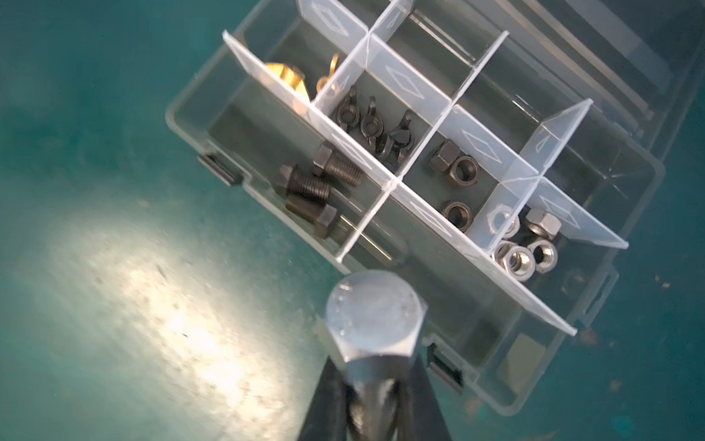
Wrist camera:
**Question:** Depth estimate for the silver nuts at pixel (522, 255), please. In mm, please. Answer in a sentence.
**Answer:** The depth of the silver nuts at pixel (522, 255) is 244 millimeters.

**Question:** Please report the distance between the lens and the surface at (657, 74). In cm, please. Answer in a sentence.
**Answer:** The depth of the surface at (657, 74) is 26.5 centimeters.

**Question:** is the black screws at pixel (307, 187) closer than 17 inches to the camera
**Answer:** Yep.

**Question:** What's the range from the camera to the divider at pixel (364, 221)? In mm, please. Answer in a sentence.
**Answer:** The camera sees the divider at pixel (364, 221) at a depth of 213 millimeters.

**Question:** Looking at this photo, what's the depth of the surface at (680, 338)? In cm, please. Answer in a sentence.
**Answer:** In camera coordinates, the surface at (680, 338) has a depth of 26.3 centimeters.

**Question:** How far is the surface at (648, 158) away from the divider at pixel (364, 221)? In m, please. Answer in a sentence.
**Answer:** Measured in 3D, the distance from the surface at (648, 158) to the divider at pixel (364, 221) is 0.208 meters.

